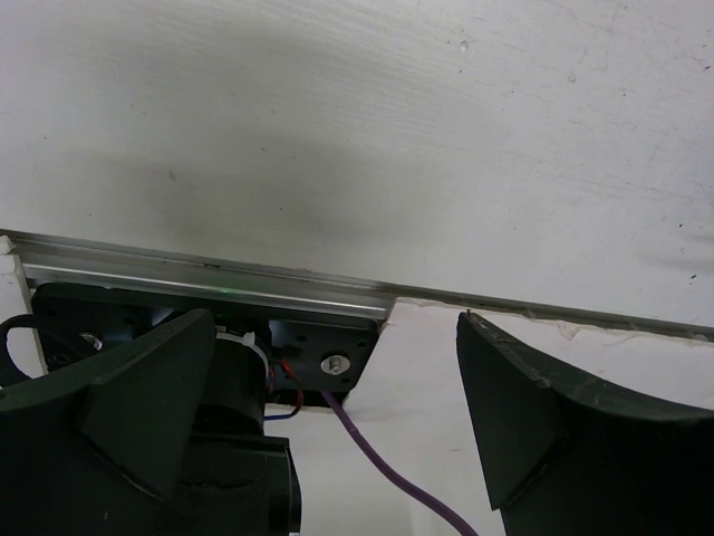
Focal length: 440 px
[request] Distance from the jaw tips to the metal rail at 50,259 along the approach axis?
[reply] About 6.7 cm.
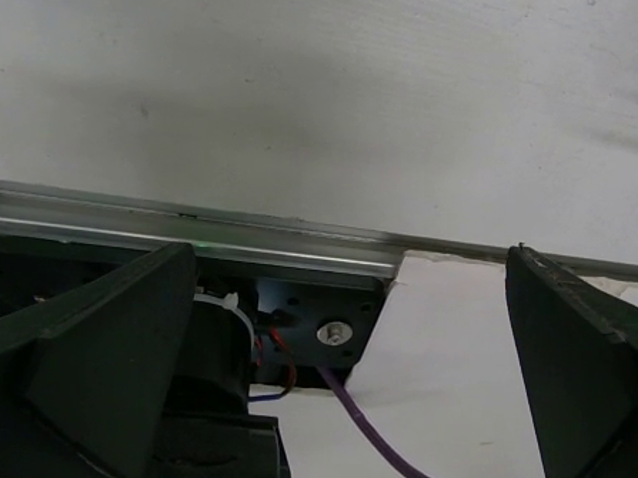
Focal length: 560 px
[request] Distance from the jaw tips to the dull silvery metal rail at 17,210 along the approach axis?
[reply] About 7.1 cm.
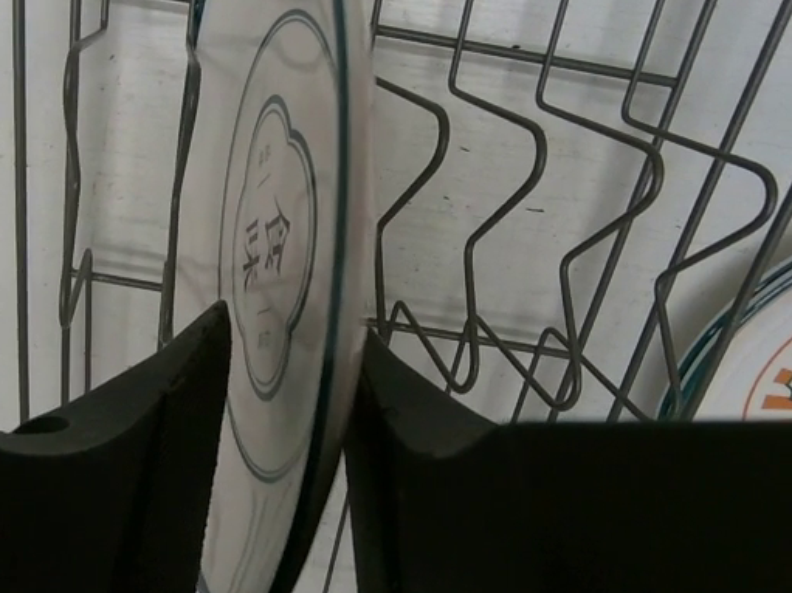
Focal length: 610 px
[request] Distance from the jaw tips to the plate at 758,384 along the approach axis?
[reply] About 3.7 cm.
